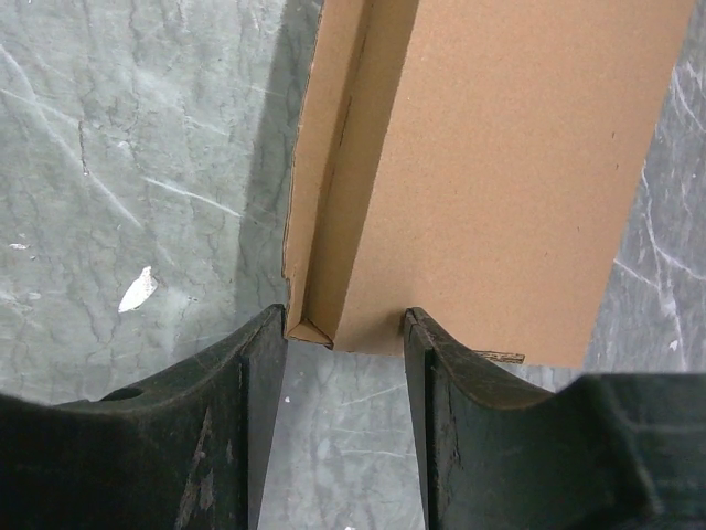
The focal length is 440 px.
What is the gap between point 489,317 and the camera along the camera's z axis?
166mm

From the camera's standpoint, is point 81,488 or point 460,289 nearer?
point 81,488

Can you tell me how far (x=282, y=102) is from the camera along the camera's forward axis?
0.15 meters

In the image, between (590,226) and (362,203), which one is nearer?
(362,203)

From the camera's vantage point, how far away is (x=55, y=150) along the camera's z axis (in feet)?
0.40

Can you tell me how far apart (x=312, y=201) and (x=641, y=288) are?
22.6 cm

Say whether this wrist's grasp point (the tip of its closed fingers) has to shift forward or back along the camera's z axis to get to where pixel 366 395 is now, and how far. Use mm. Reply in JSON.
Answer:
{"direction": "forward", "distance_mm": 40}

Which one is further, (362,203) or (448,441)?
(362,203)

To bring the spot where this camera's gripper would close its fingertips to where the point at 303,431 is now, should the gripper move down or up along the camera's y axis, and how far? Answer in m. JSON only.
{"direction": "down", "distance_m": 0.053}

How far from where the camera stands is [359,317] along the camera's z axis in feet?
0.47

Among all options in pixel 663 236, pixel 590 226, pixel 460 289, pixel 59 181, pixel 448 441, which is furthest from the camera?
pixel 663 236

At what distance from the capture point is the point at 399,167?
0.14m

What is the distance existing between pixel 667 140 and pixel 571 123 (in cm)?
12.9

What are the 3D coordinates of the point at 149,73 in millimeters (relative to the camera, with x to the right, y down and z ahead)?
(-64, -57, 129)

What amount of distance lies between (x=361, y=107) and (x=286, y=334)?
0.08 m

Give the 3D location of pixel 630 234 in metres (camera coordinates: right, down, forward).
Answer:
(0.156, -0.016, 0.249)

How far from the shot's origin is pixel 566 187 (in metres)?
0.17

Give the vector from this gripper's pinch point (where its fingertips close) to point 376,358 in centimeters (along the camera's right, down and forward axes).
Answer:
(1.0, 2.5, 3.8)

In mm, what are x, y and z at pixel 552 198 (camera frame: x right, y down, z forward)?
(73, -24, 166)

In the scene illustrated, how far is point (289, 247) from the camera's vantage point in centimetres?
14.4

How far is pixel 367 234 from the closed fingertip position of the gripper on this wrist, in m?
0.03

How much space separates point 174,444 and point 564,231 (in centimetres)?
16.0

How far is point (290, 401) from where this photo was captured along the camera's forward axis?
0.568ft

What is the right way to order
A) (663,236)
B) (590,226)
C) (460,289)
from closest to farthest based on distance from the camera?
(460,289), (590,226), (663,236)

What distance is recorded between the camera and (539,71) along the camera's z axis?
0.498 ft

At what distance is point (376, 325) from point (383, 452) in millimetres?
86

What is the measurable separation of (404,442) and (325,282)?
10.3cm
